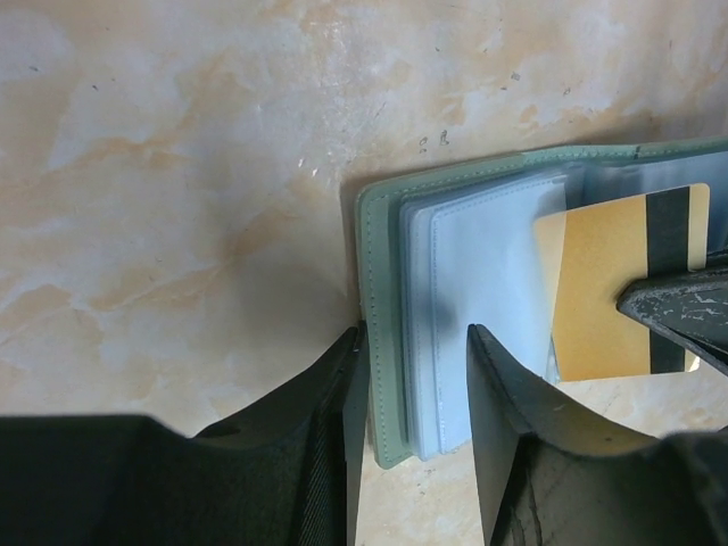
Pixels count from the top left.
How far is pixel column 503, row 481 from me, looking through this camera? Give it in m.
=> 0.078m from the camera.
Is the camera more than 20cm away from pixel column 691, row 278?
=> no
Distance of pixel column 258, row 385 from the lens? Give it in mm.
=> Close to 146mm.
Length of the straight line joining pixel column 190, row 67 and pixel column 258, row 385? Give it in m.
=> The distance is about 0.085m.
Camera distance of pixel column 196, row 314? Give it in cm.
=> It's 12.9cm away.
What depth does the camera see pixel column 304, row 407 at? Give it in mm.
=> Roughly 85mm from the viewpoint.
